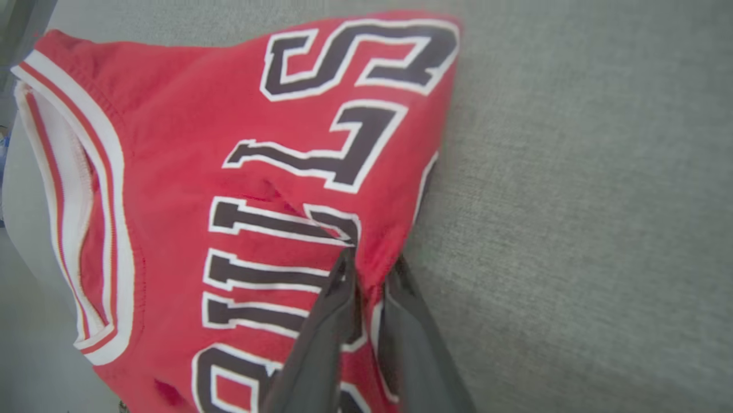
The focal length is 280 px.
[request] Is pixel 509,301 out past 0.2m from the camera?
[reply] Nope
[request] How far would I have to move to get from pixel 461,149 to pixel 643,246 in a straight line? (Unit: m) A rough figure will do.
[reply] 0.07
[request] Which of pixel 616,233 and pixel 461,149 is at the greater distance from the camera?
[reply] pixel 461,149
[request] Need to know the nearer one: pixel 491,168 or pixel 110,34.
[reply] pixel 491,168
